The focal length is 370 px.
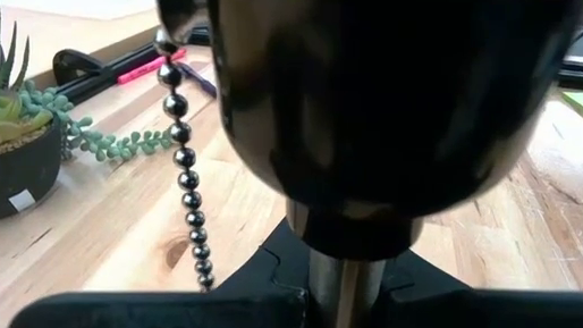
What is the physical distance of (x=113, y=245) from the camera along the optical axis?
243 mm

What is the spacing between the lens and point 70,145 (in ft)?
1.02

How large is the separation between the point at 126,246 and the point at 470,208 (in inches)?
9.93

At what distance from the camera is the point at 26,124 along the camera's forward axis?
24.8 centimetres

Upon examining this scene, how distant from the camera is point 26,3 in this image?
28.65 inches

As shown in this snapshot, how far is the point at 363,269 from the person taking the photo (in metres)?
0.06

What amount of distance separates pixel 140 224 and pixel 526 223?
0.28 metres

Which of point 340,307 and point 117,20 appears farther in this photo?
point 117,20

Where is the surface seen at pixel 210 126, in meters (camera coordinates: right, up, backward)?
(-0.086, 0.040, -0.387)

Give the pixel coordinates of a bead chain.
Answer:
(182, 164)

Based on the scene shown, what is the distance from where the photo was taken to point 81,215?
26.7 centimetres

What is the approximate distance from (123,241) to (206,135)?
5.89 inches

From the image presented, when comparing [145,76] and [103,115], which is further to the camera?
[145,76]

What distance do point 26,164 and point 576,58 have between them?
0.74m

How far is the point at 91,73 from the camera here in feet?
1.46

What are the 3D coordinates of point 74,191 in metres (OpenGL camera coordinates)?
(-0.173, -0.022, -0.291)

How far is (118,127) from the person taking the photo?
1.240 feet

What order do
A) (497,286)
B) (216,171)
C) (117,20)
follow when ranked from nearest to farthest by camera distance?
(497,286) → (216,171) → (117,20)
